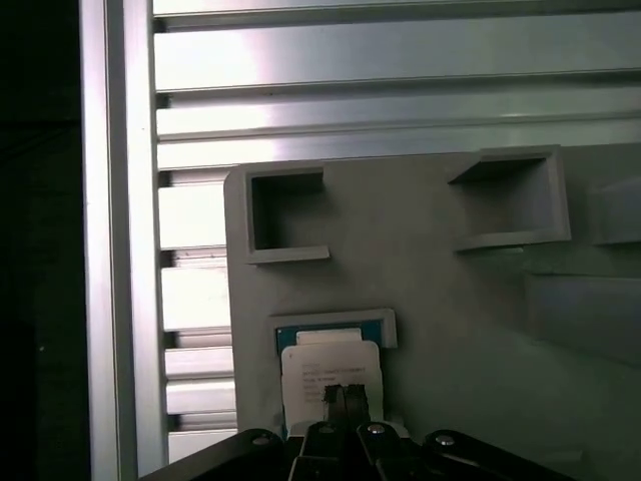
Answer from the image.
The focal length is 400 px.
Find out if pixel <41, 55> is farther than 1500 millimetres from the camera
nope
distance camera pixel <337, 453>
98 millimetres
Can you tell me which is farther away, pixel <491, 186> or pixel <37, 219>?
pixel <37, 219>
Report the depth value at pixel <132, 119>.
199 millimetres
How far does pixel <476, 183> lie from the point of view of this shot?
191 millimetres
